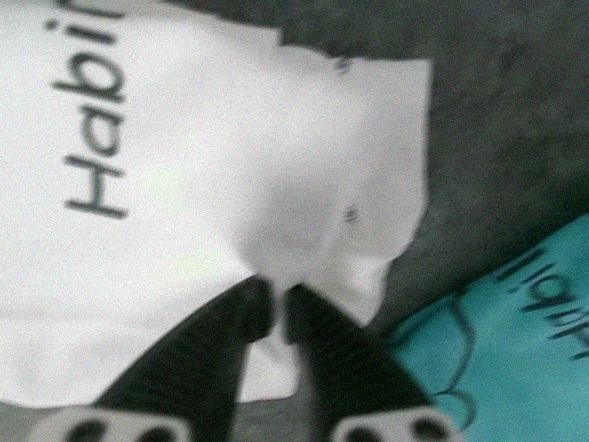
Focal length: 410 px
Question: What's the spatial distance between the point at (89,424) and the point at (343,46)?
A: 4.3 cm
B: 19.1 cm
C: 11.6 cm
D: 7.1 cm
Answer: C

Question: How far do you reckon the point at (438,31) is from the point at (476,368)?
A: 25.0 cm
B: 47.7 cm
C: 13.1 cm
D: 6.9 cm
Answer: C

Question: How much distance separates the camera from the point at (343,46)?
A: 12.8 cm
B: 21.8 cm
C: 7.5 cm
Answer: A

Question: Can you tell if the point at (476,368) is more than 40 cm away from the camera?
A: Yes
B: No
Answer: B

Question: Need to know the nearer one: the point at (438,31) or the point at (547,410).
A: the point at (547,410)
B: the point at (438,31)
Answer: B

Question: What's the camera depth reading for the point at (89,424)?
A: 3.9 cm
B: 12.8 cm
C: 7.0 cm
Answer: C

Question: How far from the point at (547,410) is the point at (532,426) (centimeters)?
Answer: 1.1 cm

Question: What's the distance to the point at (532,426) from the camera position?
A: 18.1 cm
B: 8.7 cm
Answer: A

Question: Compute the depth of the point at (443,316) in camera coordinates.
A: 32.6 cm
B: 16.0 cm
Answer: B

